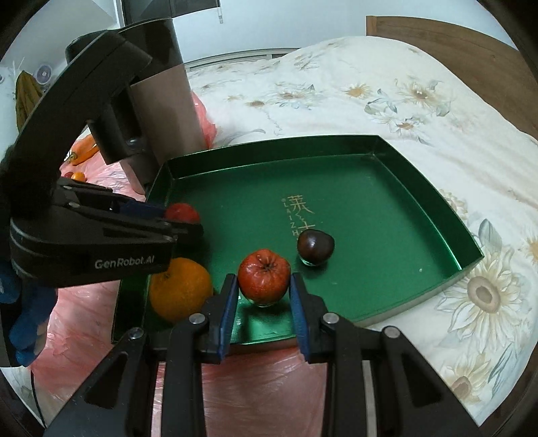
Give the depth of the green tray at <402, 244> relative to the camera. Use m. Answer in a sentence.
Seen from the camera, the green tray at <402, 244> lies at a depth of 0.161 m.
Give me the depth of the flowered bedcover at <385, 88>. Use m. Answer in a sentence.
Seen from the camera, the flowered bedcover at <385, 88> lies at a depth of 0.394 m.
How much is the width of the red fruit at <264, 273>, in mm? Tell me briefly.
The red fruit at <264, 273> has a width of 29 mm.
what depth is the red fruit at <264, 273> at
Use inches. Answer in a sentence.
Seen from the camera, the red fruit at <264, 273> lies at a depth of 4.2 in.
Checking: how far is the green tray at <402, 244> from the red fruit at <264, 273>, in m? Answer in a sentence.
Taking depth into account, the green tray at <402, 244> and the red fruit at <264, 273> are 0.140 m apart.
